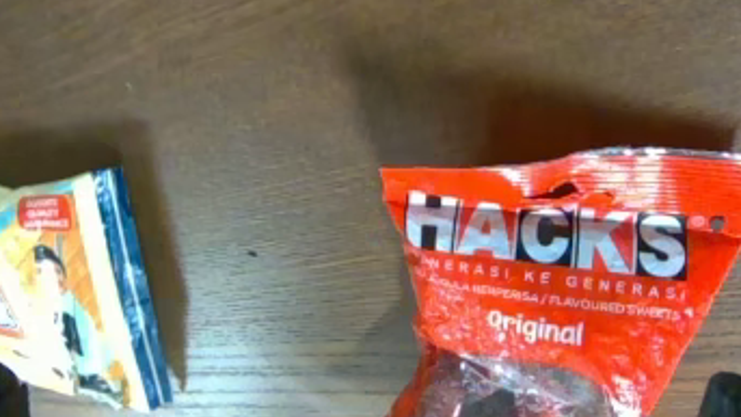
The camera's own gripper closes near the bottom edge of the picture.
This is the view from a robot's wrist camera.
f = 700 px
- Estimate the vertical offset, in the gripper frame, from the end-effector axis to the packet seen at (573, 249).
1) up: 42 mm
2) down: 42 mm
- 2
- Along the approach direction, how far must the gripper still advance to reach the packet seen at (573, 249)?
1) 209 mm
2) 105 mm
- 2
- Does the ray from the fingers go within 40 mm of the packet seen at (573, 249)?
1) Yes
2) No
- 2
